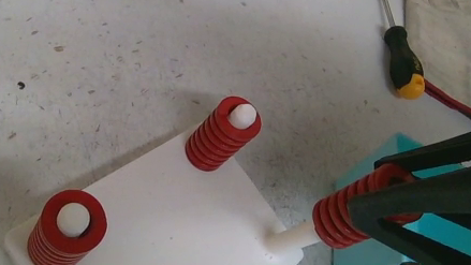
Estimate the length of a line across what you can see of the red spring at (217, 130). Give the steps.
Real size ≈ 2.7 cm
Opposite edges: (206, 119), (237, 150)
Apparent size = √((237 − 206)² + (150 − 119)²) = 44 px
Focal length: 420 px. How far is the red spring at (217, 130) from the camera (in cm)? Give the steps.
Distance = focal length × real size ÷ apparent size = 420 × 2.7 ÷ 44 = 25.8 cm
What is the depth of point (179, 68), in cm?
34.3
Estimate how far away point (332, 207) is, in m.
0.219
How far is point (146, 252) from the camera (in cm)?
25.0
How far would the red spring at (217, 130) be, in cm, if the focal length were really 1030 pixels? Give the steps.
Distance = focal length × real size ÷ apparent size = 1030 × 2.7 ÷ 44 = 63.2 cm
